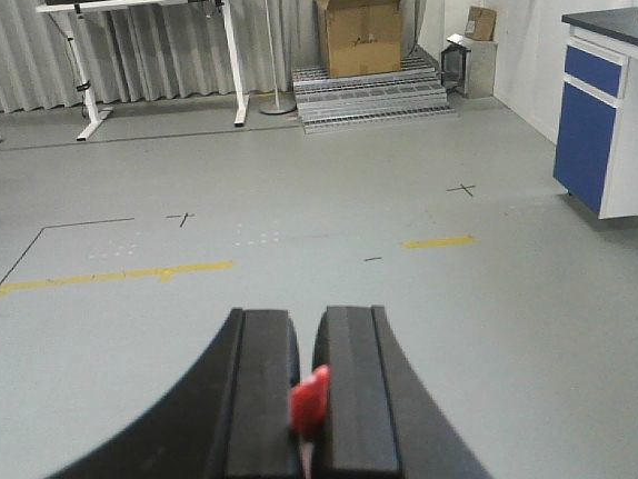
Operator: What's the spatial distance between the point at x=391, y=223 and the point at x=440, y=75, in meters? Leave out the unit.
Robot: 1.77
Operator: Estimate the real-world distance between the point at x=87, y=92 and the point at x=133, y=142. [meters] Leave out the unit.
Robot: 0.60
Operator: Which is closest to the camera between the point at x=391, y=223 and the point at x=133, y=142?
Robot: point at x=391, y=223
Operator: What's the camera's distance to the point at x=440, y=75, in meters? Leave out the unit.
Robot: 3.60
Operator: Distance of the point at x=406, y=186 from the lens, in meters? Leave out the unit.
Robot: 2.54
